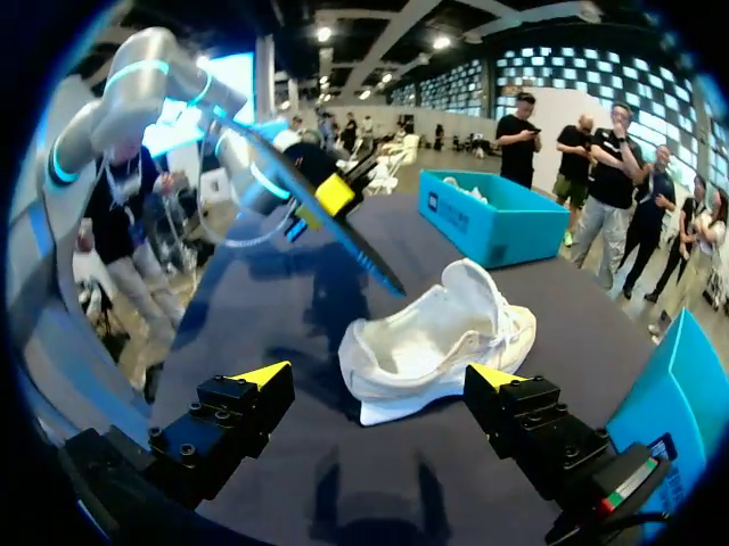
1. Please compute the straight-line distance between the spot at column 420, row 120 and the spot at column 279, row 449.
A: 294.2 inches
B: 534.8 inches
A
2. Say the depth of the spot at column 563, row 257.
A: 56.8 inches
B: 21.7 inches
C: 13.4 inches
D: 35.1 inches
B
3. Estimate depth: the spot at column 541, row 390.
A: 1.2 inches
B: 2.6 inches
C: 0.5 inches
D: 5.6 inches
B
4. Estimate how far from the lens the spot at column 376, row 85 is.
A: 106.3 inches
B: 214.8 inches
B
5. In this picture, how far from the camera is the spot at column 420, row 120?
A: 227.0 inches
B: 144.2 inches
A
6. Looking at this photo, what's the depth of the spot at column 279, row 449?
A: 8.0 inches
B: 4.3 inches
A
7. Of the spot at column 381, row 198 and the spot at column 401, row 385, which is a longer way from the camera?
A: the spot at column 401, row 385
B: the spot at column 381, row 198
B
